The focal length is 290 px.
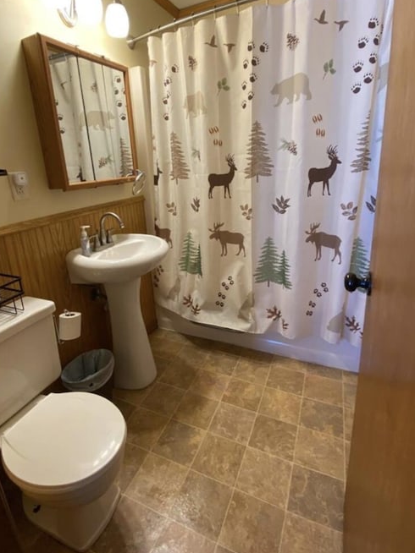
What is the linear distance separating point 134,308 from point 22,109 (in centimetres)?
108

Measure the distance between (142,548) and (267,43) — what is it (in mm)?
2188

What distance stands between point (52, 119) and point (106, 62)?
555mm

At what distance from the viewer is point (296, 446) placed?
57.5 inches

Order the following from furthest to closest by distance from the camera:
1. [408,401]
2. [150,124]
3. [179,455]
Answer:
[150,124] > [179,455] > [408,401]

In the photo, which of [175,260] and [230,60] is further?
[175,260]

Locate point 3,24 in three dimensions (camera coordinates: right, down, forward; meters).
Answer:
(-0.81, -1.00, 0.97)

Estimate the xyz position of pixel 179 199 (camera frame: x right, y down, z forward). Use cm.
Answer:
(-19, -52, 182)

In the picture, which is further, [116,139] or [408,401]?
[116,139]

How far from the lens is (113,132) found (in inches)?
61.8

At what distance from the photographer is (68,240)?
142cm

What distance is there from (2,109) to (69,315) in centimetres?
89

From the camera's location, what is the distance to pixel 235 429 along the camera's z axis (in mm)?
1531

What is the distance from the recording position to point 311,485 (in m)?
1.31

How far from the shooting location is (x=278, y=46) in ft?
4.42

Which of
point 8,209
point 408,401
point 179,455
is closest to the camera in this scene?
point 408,401

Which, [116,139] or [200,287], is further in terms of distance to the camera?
[200,287]

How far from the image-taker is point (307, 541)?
114cm

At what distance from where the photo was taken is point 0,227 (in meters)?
1.10

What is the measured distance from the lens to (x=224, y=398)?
5.61 feet

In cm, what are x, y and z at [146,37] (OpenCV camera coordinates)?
(-36, -144, 154)

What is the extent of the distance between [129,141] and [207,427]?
1.68 meters

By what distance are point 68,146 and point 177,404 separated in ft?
4.79
